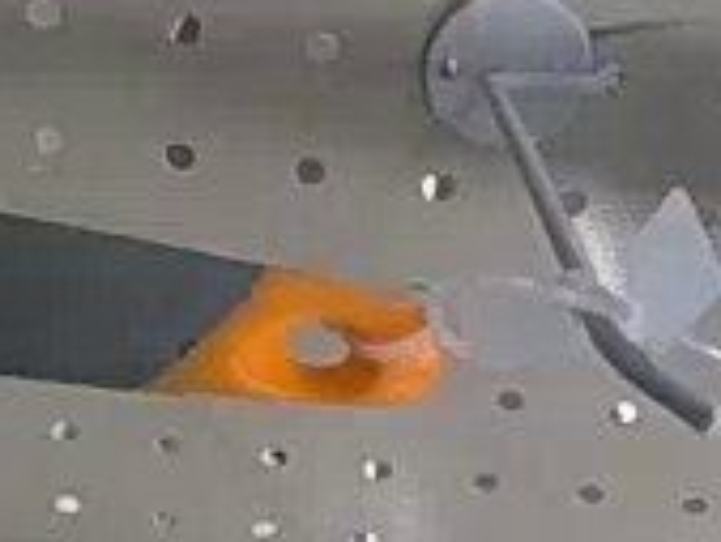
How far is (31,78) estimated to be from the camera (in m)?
0.19

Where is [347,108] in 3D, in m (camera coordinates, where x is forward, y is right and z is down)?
(0.197, -0.003, -0.034)

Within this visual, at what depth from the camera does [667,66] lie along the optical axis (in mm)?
193

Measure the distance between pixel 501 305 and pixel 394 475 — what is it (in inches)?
5.92

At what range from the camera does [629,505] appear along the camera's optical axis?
26.1cm

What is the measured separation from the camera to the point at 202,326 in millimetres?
108

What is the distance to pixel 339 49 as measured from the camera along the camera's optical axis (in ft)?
0.62

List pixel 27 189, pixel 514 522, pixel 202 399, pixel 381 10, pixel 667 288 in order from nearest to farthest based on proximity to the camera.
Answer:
1. pixel 667 288
2. pixel 381 10
3. pixel 27 189
4. pixel 202 399
5. pixel 514 522

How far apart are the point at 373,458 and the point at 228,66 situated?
0.378 ft

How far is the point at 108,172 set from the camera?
0.672 ft

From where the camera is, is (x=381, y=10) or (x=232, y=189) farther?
(x=232, y=189)

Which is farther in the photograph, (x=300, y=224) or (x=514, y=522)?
(x=514, y=522)

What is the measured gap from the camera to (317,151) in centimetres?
20.2

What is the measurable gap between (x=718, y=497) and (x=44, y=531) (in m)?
0.19

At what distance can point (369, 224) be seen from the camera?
21.2 centimetres

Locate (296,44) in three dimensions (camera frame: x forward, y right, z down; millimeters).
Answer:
(189, -13, -46)

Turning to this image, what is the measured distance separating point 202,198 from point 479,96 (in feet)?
0.21

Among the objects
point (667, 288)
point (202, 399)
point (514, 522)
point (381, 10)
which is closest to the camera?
point (667, 288)

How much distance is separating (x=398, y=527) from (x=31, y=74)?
0.521 feet

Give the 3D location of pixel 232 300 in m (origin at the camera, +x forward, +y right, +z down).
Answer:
(0.109, -0.015, 0.004)

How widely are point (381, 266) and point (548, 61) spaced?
59 mm

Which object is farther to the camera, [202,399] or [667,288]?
[202,399]

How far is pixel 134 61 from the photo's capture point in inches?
7.52
